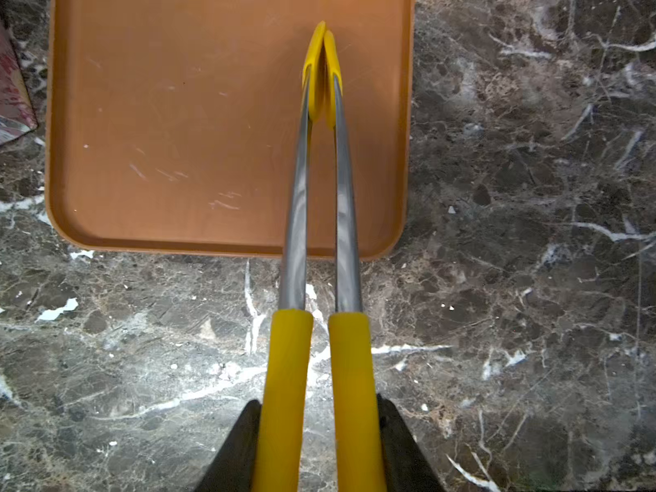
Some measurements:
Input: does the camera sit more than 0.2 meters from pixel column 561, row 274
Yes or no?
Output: Yes.
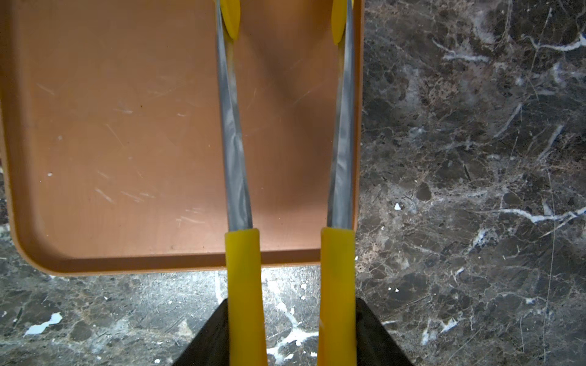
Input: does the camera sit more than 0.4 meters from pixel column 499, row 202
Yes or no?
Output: No.
